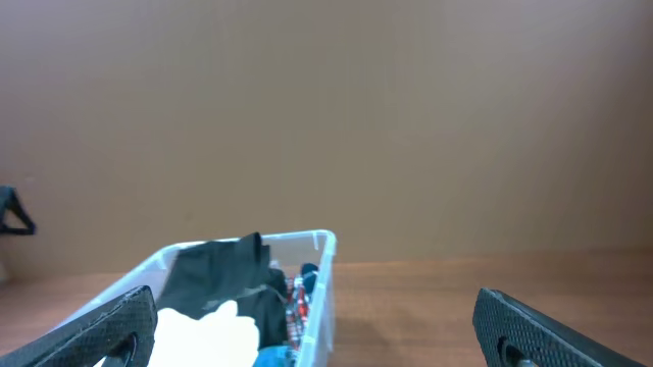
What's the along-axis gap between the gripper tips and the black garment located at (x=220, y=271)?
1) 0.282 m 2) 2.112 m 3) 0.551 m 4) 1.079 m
1

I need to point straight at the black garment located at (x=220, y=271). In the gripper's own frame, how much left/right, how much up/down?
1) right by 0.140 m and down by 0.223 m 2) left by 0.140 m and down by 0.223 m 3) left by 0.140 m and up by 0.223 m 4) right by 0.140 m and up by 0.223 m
2

